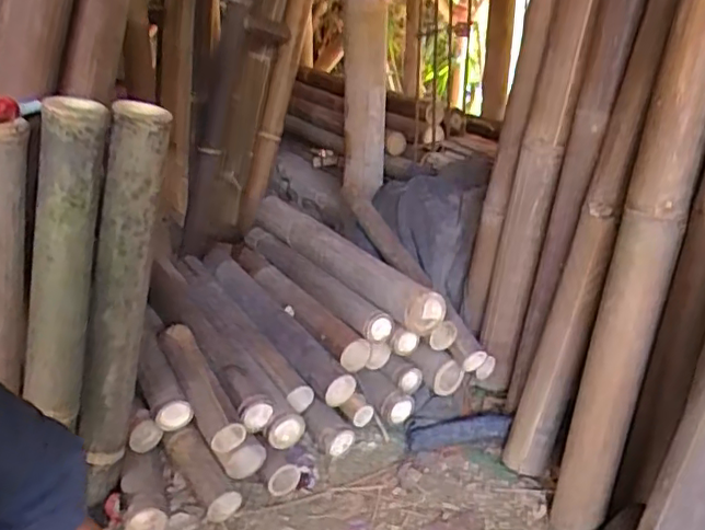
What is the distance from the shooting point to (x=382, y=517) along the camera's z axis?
101.7 cm

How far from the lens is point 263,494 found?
3.364ft

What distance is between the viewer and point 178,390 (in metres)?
1.023

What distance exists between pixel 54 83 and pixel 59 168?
0.367 feet

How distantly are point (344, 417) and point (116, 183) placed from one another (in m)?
0.566

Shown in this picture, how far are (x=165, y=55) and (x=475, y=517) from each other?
2.016 meters

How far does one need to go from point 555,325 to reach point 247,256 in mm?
719

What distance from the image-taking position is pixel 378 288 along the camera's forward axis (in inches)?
46.08

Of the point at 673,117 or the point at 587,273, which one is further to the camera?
the point at 587,273

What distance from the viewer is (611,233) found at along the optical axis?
96.9cm

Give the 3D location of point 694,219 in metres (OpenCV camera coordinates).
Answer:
(0.462, -0.061, 0.883)

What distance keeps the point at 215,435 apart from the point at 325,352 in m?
0.278

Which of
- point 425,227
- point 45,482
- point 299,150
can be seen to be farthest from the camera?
point 299,150

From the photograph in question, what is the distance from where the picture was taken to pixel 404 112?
1923 millimetres

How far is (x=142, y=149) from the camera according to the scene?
798 millimetres

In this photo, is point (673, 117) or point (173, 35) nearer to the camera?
point (673, 117)

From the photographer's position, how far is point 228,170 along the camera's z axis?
2.108 m

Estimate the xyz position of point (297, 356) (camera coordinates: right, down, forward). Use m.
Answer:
(-0.099, 0.164, 1.173)

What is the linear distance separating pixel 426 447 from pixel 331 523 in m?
0.236

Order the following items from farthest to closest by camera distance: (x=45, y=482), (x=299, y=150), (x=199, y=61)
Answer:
(x=299, y=150), (x=199, y=61), (x=45, y=482)

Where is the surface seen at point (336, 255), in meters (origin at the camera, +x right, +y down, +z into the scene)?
(-0.031, -0.018, 1.280)

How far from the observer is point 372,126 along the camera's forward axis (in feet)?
6.007

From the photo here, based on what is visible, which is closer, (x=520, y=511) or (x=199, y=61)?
(x=520, y=511)
